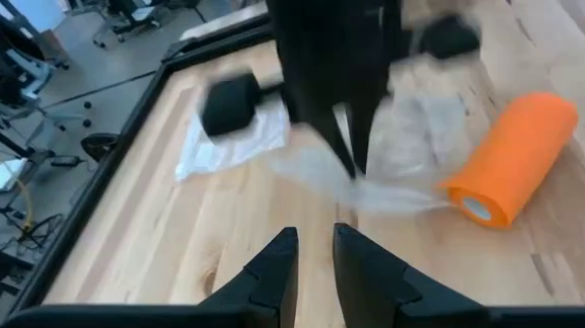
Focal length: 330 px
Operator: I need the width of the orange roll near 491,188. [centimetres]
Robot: 4.8 centimetres.
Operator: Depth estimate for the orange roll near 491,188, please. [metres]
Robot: 0.221 metres.
